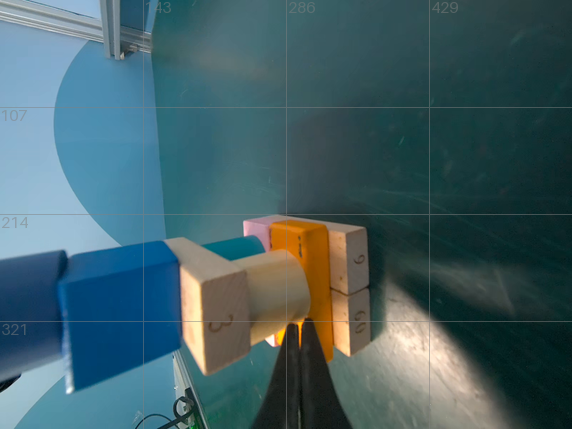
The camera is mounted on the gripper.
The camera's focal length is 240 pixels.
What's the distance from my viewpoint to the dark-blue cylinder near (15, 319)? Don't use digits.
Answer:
six centimetres
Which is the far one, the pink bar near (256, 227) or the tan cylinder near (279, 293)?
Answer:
the pink bar
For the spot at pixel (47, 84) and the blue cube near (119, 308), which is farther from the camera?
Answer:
the spot at pixel (47, 84)
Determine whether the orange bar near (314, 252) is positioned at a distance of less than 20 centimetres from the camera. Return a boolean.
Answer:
true
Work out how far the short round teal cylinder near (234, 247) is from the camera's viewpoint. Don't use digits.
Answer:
twelve centimetres
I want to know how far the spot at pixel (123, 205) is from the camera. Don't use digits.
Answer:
sixty-one centimetres
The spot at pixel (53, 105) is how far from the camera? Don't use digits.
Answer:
fifty-two centimetres
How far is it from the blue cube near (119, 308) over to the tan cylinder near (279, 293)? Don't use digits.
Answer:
five centimetres
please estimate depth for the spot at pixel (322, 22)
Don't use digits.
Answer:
eleven centimetres
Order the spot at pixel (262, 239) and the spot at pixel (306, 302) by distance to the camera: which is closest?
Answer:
the spot at pixel (306, 302)
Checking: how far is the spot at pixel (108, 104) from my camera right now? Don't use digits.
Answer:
fifty-seven centimetres
